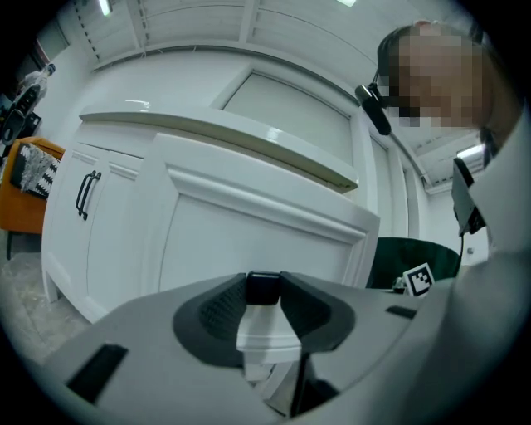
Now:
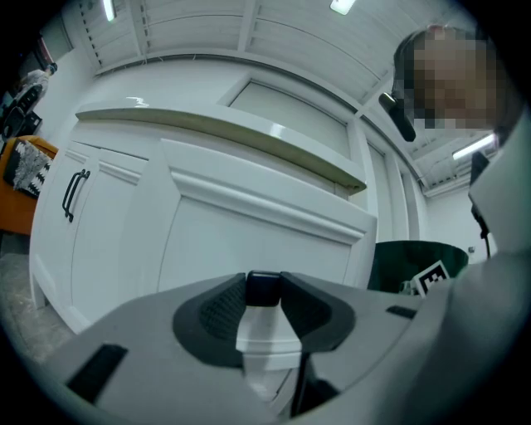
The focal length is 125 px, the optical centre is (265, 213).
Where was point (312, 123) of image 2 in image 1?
[314, 116]
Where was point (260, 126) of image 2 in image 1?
[257, 131]
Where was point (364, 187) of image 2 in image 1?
[355, 186]
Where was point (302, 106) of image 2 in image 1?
[305, 98]
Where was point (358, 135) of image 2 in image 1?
[360, 129]
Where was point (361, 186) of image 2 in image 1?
[352, 185]
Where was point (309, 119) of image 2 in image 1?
[311, 112]
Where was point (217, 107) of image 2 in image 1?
[217, 112]
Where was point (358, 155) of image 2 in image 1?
[360, 150]
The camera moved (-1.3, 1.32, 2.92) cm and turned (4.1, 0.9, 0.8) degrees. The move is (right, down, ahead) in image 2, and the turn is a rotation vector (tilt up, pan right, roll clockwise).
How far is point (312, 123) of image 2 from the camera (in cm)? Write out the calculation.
In image 1: (314, 116)
Lens distortion: too large to triangulate
Depth ~ 129.9 cm
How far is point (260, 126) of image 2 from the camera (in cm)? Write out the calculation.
In image 1: (257, 131)
Lens distortion: too large to triangulate
Depth ~ 20.5 cm
